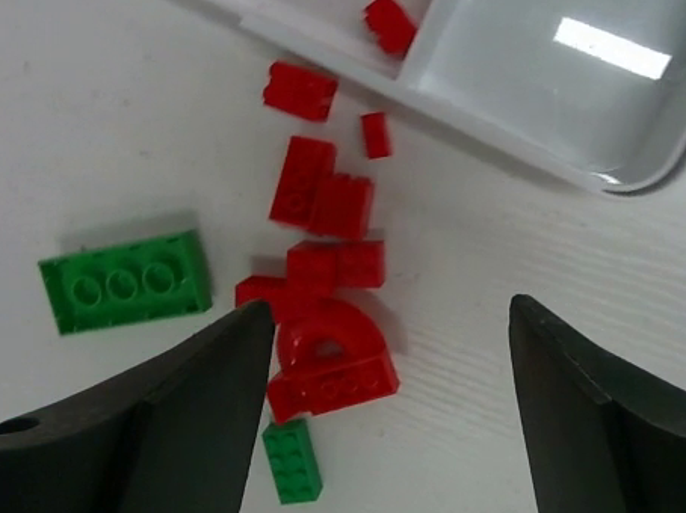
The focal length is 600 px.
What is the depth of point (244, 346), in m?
0.121
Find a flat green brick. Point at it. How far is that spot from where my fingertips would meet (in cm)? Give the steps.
Where the fingertips would meet: pixel (390, 311), depth ≈ 14.9 cm
Flat green brick: pixel (126, 279), depth ≈ 23.2 cm
Forward = object depth − fingertip depth = 23.2 − 14.9 = 8.3 cm
Right of the fingertips ≈ -10.6 cm
Down from the fingertips ≈ -0.1 cm
Total distance = √(forward² + right² + down²) = √(8.3² + (-10.6)² + (-0.1)²) = 13.5 cm
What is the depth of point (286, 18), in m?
0.209
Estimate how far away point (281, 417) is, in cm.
22.2
